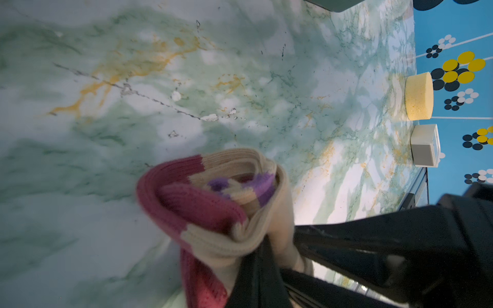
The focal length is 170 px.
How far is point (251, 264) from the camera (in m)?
0.070
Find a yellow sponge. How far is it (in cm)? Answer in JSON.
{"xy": [418, 96], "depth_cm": 38.4}
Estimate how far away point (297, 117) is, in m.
0.163
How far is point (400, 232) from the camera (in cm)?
7.6
